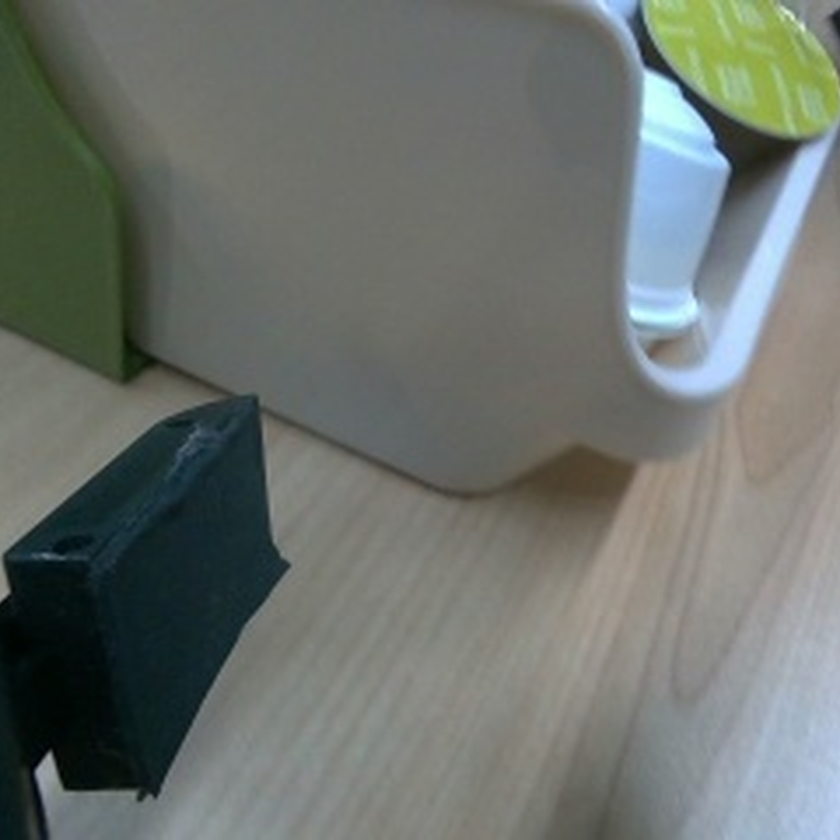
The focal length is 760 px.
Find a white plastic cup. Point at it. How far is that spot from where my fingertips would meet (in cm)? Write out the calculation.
Where the fingertips would meet: pixel (562, 464), depth ≈ 11.2 cm
White plastic cup: pixel (680, 176), depth ≈ 12.3 cm
Forward = object depth - fingertip depth = 12.3 - 11.2 = 1.1 cm
Right of the fingertips ≈ 2.0 cm
Down from the fingertips ≈ -4.6 cm
Total distance = √(forward² + right² + down²) = √(1.1² + 2.0² + (-4.6)²) = 5.1 cm
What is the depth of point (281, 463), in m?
0.180
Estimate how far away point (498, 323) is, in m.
0.125
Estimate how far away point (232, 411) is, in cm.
9.3
